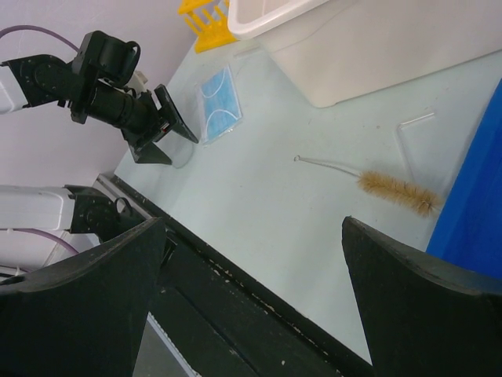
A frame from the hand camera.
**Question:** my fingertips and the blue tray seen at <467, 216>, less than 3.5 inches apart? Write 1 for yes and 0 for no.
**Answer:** 0

